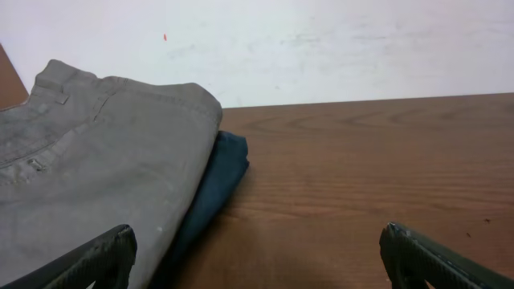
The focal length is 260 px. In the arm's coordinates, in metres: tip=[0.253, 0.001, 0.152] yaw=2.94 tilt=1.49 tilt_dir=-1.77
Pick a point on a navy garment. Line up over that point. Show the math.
Navy garment: pixel (217, 181)
Where the gripper would land: below the picture
Offset right in the picture ≈ -0.047 m
Offset up in the picture ≈ 0.151 m
Picture right, in the arm's axes = (cos(yaw), sin(yaw)) = (cos(2.94), sin(2.94)) = (-0.980, 0.200)
Picture up, in the arm's axes = (-sin(yaw), cos(yaw)) = (-0.200, -0.980)
Move = offset right × picture right + offset up × picture up = -0.047 × (-0.980, 0.200) + 0.151 × (-0.200, -0.980) = (0.016, -0.157) m
Goal = tip + move = (0.253, 0.001) + (0.016, -0.157) = (0.269, -0.156) m
Distance to move = √(0.016² + (-0.157)²) = 0.158 m
Lined up before the move (within 0.02 m)? 0.158 ≥ 0.02, so no
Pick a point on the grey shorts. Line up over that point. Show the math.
Grey shorts: pixel (96, 177)
Where the gripper would land: below the picture
Offset right in the picture ≈ -0.136 m
Offset up in the picture ≈ 0.107 m
Picture right, in the arm's axes = (cos(yaw), sin(yaw)) = (cos(2.94), sin(2.94)) = (-0.980, 0.200)
Picture up, in the arm's axes = (-sin(yaw), cos(yaw)) = (-0.200, -0.980)
Move = offset right × picture right + offset up × picture up = -0.136 × (-0.980, 0.200) + 0.107 × (-0.200, -0.980) = (0.112, -0.132) m
Goal = tip + move = (0.253, 0.001) + (0.112, -0.132) = (0.365, -0.131) m
Distance to move = √(0.112² + (-0.132)²) = 0.173 m
Lined up before the move (within 0.02 m)? 0.173 ≥ 0.02, so no
